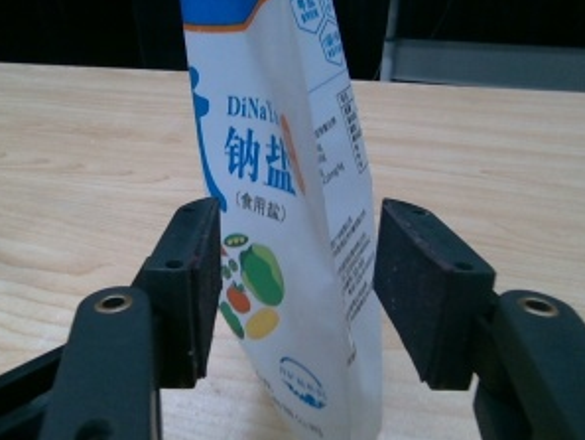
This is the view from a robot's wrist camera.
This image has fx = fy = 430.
less depth (point (300, 373) vs point (199, 233)): Point (199, 233).
point (237, 168) depth: 10.7 centimeters.
point (463, 237) rearward offset from point (257, 176): 14.8 centimeters.
